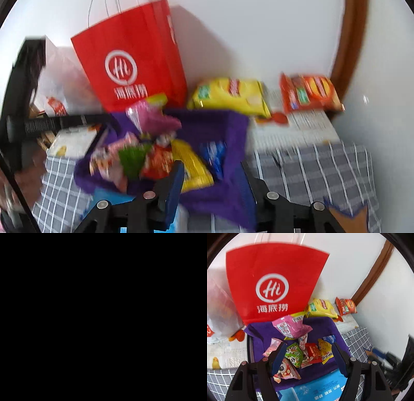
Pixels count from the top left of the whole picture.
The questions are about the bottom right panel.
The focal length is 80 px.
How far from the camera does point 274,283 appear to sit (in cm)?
15.6

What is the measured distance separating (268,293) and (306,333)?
185 mm

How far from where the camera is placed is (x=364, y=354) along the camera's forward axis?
1.045 ft

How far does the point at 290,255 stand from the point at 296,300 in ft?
0.44

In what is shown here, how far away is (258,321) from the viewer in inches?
8.97

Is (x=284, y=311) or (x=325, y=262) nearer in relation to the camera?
(x=325, y=262)

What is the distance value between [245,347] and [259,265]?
0.796ft

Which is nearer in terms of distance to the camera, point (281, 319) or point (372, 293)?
point (281, 319)

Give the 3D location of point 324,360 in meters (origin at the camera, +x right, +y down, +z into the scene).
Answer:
(0.051, 0.128, 0.243)

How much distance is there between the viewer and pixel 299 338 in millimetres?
263

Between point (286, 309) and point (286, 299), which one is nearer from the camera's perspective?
point (286, 299)

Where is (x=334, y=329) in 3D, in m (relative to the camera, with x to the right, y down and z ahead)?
(0.106, 0.030, 0.323)

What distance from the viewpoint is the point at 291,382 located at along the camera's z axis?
16.4 cm

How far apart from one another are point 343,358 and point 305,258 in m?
0.19

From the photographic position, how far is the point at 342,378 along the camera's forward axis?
173mm

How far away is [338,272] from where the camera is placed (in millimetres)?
307

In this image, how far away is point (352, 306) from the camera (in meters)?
0.48
